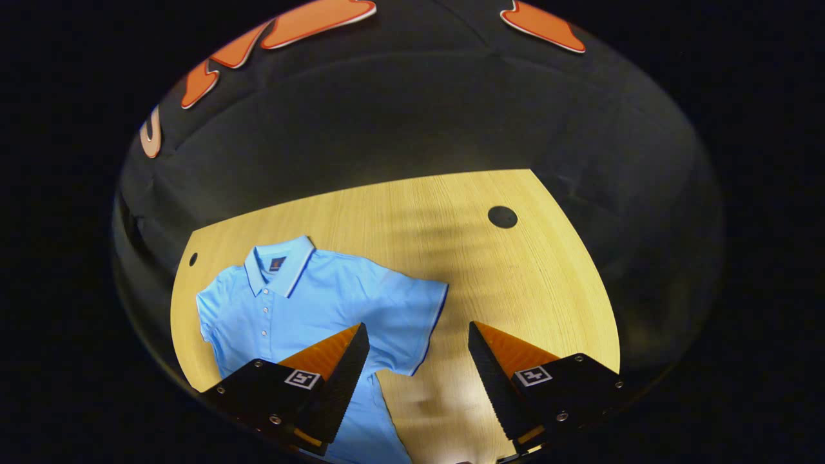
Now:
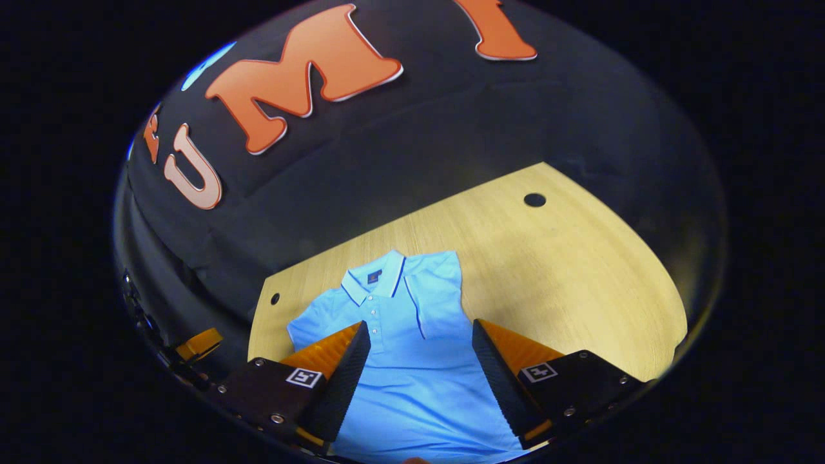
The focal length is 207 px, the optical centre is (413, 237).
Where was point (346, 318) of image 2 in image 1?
[241, 307]
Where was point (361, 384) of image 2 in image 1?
hidden
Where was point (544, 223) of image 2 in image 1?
[502, 251]
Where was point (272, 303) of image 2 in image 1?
[190, 263]
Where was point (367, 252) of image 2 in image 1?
[282, 228]
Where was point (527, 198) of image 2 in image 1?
[493, 211]
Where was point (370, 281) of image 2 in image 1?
[272, 268]
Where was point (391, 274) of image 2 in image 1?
[293, 267]
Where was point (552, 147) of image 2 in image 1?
[549, 155]
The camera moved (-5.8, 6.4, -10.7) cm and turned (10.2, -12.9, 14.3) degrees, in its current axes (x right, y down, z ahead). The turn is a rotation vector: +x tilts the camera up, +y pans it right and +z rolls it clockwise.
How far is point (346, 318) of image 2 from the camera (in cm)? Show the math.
Same point in image 1: (241, 307)
Lens distortion: too large to triangulate
Depth by eye ≈ 39.1 cm
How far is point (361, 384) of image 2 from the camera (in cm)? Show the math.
Same point in image 1: hidden, so can't triangulate
Depth by eye ≈ 26.9 cm
